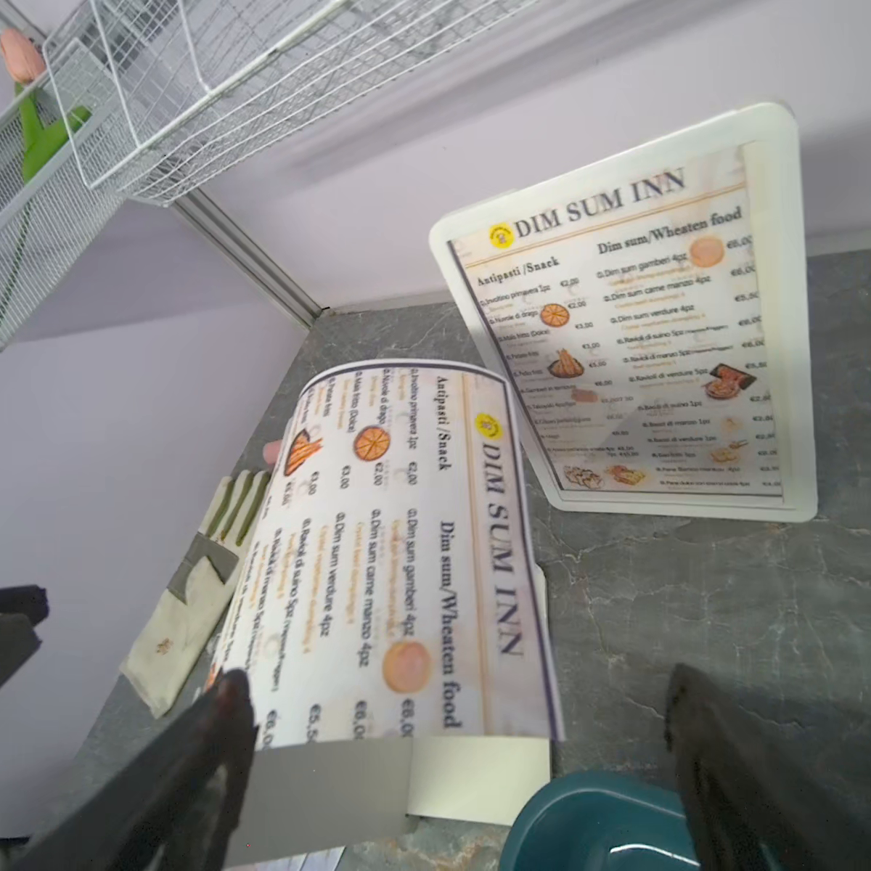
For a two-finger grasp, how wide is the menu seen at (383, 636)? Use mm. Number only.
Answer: 108
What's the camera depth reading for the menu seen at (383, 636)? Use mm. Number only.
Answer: 149
